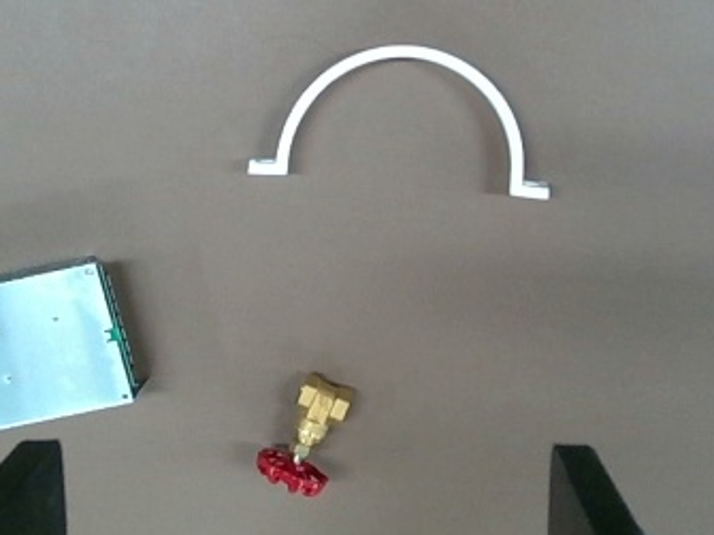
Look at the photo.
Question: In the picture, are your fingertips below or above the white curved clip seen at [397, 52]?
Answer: Below.

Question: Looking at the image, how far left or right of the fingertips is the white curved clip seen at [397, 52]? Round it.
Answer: 0.03 meters to the right.

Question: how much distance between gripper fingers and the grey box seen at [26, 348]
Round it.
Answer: About 0.44 meters.

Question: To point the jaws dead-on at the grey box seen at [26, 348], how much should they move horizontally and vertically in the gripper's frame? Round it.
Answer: 0.21 meters to the left / 0.08 meters down.

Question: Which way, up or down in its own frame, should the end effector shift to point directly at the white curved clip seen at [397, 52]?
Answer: Up.

